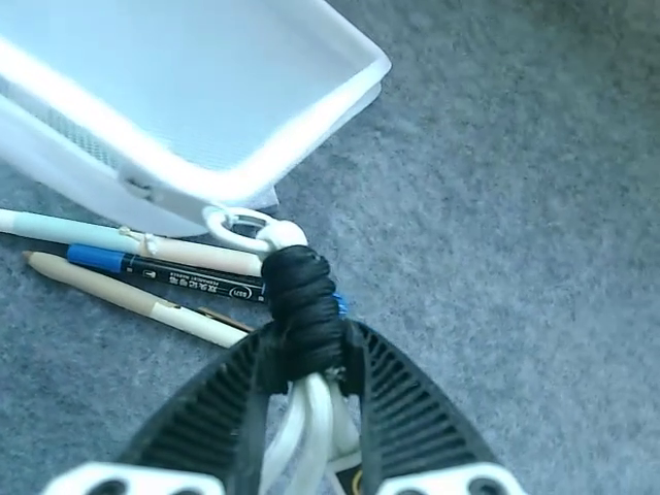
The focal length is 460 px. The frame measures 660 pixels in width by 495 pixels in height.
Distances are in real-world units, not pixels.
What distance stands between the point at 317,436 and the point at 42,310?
17.9cm

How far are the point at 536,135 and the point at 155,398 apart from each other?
0.884ft

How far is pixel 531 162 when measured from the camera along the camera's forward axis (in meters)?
0.29

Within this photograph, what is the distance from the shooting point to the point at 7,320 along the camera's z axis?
8.70 inches

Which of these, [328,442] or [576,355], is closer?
[328,442]

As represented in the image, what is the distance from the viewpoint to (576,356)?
0.28 metres

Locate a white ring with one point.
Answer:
(239, 219)

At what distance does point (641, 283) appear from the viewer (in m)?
0.29

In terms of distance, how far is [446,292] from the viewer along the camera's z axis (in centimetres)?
26.8

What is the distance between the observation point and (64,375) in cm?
22.1

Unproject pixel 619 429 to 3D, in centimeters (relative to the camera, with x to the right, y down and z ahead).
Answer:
(16.1, 10.6, 27.0)

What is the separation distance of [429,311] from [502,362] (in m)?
0.05

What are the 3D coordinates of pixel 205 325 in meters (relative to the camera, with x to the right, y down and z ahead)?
(-0.069, 0.039, 0.233)

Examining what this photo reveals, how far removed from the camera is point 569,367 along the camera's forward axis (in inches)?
10.75

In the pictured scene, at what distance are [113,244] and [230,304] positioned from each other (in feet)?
0.21

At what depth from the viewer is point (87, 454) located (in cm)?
21.6

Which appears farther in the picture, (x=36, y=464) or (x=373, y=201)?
(x=373, y=201)
